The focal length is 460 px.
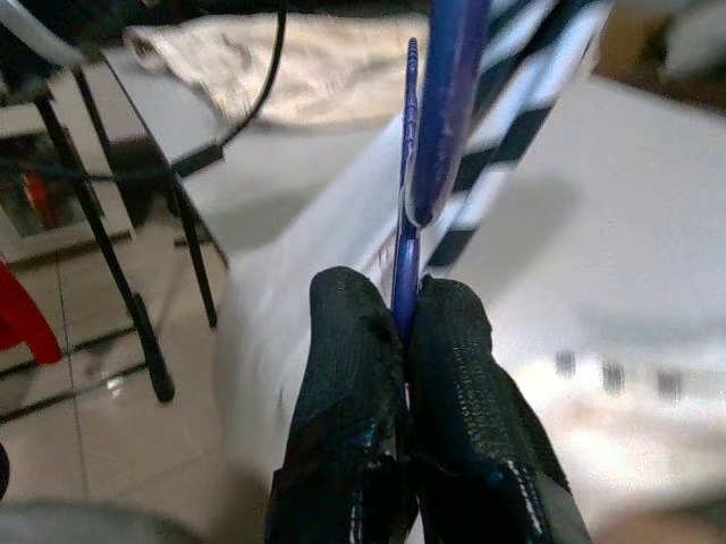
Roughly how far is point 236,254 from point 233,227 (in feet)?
0.14

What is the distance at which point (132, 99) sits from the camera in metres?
0.62

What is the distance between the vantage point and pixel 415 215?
0.08 metres

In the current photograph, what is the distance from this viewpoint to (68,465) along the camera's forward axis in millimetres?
940

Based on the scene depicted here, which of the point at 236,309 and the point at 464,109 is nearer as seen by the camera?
the point at 464,109

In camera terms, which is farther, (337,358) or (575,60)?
(575,60)

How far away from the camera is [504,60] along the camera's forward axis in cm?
20.5

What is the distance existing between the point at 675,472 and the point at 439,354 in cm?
21.3

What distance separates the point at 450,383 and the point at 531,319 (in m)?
0.30

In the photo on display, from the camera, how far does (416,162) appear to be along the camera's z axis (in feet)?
0.24

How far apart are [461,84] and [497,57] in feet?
0.55

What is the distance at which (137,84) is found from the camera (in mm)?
664

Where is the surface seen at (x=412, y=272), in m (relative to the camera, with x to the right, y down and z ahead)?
(0.010, 0.001, 0.092)

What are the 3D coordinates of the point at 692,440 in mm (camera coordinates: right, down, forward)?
(157, 83, 215)

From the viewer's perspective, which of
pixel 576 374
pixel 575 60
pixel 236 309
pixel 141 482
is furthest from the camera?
pixel 141 482

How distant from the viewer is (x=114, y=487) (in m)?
0.91

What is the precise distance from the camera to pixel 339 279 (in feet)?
0.29

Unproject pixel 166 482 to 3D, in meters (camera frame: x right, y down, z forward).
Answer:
(-0.389, 0.435, 0.918)

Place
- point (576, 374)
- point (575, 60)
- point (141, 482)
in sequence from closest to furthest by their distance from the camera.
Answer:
point (575, 60)
point (576, 374)
point (141, 482)

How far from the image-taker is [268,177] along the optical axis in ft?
1.59

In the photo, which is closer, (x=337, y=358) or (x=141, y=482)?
(x=337, y=358)

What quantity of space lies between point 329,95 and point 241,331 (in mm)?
413

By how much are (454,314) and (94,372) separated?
1.26 meters
